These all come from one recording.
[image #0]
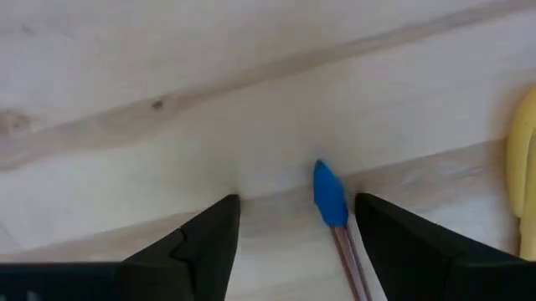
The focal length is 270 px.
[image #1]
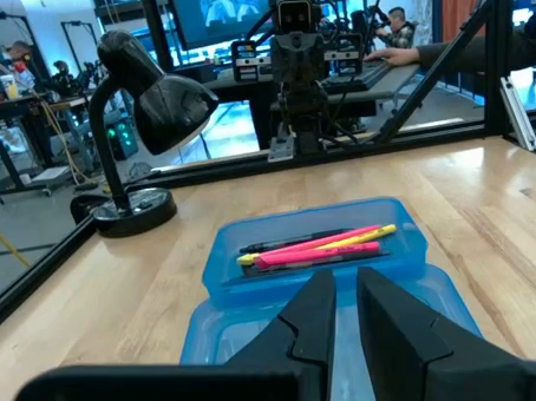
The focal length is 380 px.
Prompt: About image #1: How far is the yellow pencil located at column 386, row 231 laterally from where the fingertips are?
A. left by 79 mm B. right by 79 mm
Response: B

